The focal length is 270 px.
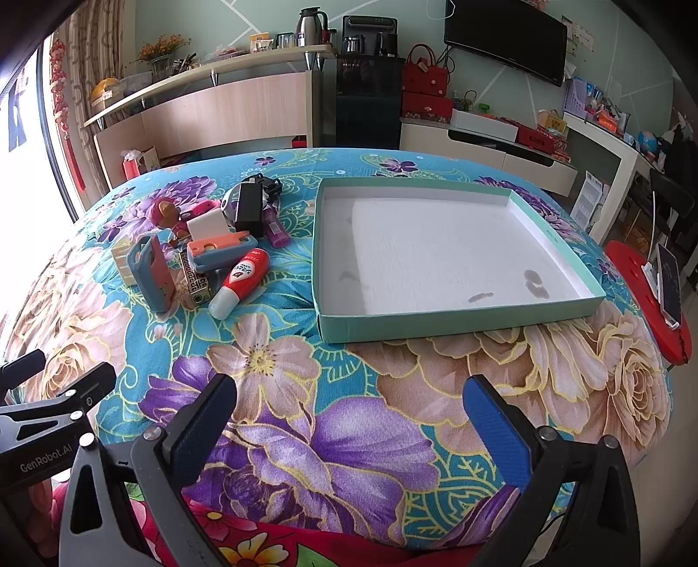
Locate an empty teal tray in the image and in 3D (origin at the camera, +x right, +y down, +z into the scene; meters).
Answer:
(458, 320), at (0.079, 0.015, 0.179)

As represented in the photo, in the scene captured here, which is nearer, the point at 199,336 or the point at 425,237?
the point at 199,336

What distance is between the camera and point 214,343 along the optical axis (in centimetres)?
18.5

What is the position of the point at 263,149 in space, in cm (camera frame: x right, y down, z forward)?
(-55.4, -99.2, 150.1)

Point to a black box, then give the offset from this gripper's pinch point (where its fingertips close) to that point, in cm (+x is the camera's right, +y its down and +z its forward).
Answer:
(249,209), offset (-10.3, -13.1, 12.5)

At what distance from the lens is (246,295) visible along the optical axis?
0.708 feet

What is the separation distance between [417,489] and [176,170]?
68.5 centimetres

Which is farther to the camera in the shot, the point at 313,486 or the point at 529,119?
the point at 529,119

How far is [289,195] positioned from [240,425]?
0.31 meters

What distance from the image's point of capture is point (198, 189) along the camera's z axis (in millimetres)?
380

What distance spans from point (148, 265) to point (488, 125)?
165.8cm

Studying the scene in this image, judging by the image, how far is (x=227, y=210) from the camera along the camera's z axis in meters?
0.28

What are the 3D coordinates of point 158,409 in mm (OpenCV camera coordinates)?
(-136, 78, 145)

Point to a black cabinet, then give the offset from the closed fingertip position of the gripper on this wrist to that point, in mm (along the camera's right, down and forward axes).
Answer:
(368, 102), offset (101, -994, 906)

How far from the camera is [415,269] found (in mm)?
242

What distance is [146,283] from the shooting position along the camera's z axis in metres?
0.17

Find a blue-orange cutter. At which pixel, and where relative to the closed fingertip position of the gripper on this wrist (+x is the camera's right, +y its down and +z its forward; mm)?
(222,251), offset (-116, -82, 95)

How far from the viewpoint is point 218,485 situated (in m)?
0.12

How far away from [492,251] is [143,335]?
363mm

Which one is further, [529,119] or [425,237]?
[529,119]

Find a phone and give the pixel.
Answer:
[669,283]

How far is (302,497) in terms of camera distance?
11.9cm

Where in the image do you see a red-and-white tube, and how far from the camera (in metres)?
(239, 281), 0.209 metres
